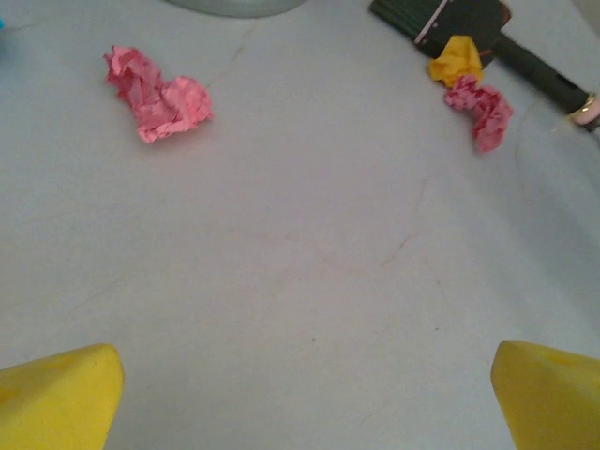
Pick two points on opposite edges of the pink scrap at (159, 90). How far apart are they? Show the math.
Real size ≈ 5.2 cm
Endpoints: (133, 48), (183, 130)
Size in pixels = √((183 - 133)² + (130 - 48)²) = 96 px
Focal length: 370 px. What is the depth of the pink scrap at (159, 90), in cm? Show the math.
Depth = focal length × real size / size in pixels = 370 × 5.2 / 96 = 20.0 cm
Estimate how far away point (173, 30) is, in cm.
25.0
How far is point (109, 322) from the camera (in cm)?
17.1
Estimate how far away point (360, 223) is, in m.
0.241
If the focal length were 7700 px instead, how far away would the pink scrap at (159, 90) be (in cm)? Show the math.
Depth = focal length × real size / size in pixels = 7700 × 5.2 / 96 = 417.1 cm
